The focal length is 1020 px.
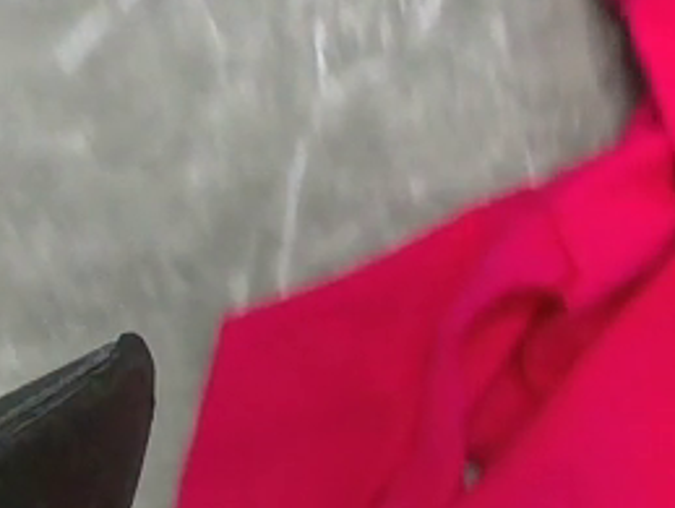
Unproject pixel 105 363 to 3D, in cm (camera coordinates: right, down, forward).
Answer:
(-3.0, 1.4, 14.0)

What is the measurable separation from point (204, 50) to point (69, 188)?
65mm

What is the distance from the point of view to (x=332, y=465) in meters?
0.304

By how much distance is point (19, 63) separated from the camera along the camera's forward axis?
32.5 centimetres

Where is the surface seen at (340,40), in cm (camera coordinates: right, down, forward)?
(0.2, -7.5, 36.0)

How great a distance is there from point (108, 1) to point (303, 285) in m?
0.111

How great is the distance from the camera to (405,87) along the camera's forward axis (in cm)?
36.3

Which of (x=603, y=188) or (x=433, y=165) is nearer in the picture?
(x=603, y=188)

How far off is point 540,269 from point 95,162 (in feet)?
0.455

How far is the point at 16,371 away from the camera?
11.73 inches

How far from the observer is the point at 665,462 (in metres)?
0.309

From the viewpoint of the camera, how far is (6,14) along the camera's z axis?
0.329 meters

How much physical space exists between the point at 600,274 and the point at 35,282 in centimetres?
16.7

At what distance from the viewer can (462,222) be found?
34.6 centimetres

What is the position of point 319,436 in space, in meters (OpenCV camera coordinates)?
(-0.005, 0.054, 0.308)

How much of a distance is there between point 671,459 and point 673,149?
0.105m

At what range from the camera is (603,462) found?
0.307 meters

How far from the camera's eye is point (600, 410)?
312 mm

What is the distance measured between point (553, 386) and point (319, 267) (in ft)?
0.276
